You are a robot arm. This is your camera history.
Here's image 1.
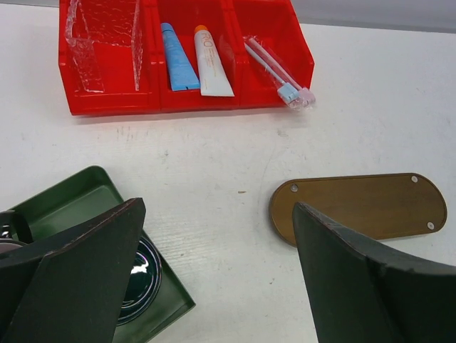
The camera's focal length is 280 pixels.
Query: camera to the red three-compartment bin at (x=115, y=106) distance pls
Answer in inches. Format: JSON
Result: {"estimate_in": 15.3}
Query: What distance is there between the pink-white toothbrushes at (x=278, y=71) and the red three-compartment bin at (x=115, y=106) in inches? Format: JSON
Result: {"estimate_in": 10.3}
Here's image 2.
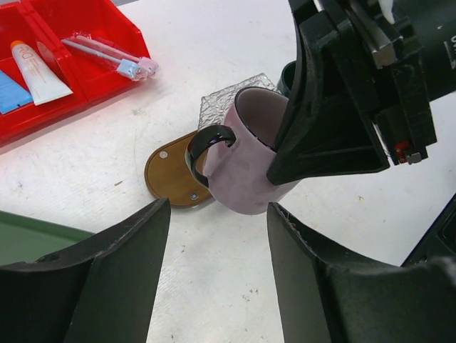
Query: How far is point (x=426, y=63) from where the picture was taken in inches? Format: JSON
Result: {"estimate_in": 4.8}
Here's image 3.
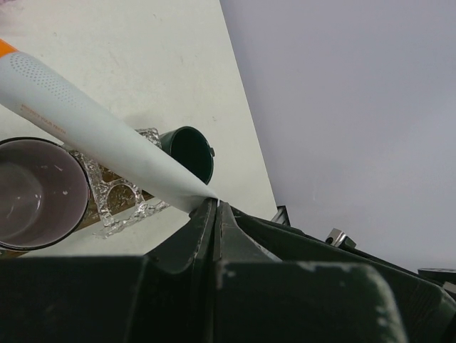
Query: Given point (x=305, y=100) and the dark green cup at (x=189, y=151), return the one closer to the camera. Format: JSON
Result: {"estimate": "dark green cup at (x=189, y=151)"}
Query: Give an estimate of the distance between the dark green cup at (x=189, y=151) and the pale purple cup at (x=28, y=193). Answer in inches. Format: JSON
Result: {"estimate_in": 8.4}
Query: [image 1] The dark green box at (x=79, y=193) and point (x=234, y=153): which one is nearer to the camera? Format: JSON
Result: {"estimate": "dark green box at (x=79, y=193)"}
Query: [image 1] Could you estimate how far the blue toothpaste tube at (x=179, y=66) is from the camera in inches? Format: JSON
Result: {"estimate_in": 16.6}
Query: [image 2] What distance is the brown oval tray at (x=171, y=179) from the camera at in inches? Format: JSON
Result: {"estimate_in": 15.1}
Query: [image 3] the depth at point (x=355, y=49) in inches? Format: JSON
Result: {"estimate_in": 25.3}
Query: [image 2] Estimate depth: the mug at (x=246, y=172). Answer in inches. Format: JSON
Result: {"estimate_in": 8.7}
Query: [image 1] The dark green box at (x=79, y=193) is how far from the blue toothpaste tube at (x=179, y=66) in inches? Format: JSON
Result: {"estimate_in": 9.1}
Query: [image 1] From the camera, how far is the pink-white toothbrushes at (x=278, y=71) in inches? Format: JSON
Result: {"estimate_in": 18.0}
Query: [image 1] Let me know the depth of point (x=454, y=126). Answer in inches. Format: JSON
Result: {"estimate_in": 22.5}
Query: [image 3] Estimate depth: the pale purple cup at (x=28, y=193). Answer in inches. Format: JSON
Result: {"estimate_in": 11.3}
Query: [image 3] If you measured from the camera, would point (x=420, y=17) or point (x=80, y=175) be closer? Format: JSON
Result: {"estimate": "point (x=80, y=175)"}
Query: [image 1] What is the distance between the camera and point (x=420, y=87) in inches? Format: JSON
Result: {"estimate_in": 23.4}
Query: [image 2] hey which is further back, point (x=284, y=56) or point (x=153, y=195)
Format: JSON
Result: {"estimate": "point (x=284, y=56)"}
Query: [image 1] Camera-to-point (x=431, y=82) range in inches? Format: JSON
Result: {"estimate_in": 23.9}
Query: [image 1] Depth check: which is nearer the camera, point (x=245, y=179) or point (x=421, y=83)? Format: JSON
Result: {"estimate": "point (x=245, y=179)"}
